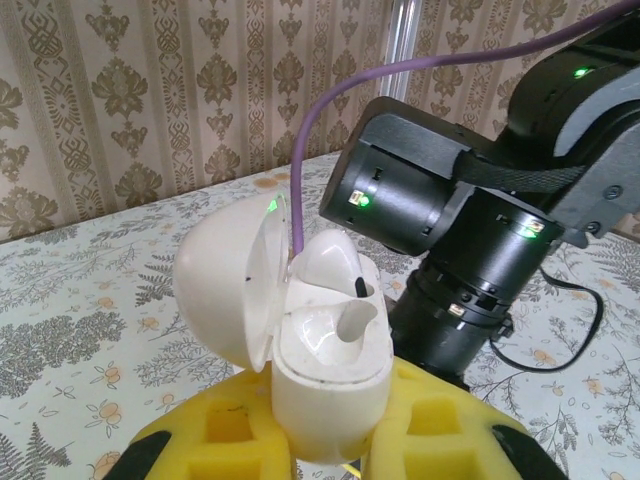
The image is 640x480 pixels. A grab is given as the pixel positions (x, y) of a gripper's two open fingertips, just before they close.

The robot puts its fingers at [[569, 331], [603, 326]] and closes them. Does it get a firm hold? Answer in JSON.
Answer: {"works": true}

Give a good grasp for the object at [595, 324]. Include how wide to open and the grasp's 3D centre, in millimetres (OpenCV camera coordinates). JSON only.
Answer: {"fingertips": [[563, 329], [606, 351]], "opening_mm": 35, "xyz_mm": [234, 89, 345]}

